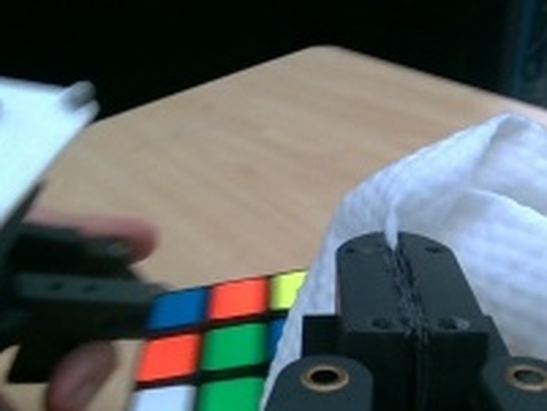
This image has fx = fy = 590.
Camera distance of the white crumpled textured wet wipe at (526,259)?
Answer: 12.0 centimetres
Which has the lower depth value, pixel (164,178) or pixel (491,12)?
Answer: Pixel (164,178)
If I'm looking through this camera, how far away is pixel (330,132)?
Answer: 50.3 centimetres
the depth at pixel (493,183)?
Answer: 13.4 centimetres
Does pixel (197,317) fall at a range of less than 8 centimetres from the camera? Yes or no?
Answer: No
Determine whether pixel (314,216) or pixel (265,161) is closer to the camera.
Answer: Pixel (314,216)
